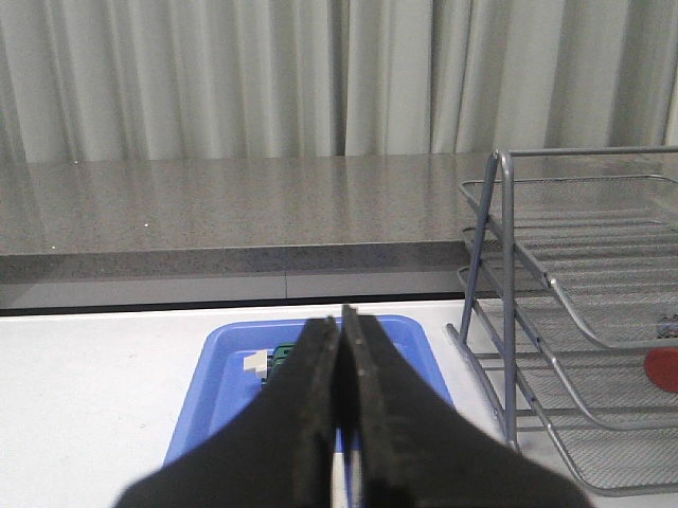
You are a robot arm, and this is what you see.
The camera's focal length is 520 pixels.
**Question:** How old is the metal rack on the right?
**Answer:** The photo doesn't show how old the rack is, so I can't tell.

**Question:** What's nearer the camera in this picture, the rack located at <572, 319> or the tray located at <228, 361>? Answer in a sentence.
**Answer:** The rack located at <572, 319> and the tray located at <228, 361> differ in depth, and the closer of them is the rack.

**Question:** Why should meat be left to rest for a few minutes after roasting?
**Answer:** Resting helps the meat hold on to its juices, so less runs out when you cut it.

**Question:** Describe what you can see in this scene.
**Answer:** A blue tray holding a few small white and dark green items sits on a white surface, with a tiered metal rack to its right holding a red object. Behind them are a grey panel and long pale curtains. A dark, blurry gripper reaches in from the bottom of the view.

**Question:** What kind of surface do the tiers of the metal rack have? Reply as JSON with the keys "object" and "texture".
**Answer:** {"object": "metal rack tiers", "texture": "wire mesh"}

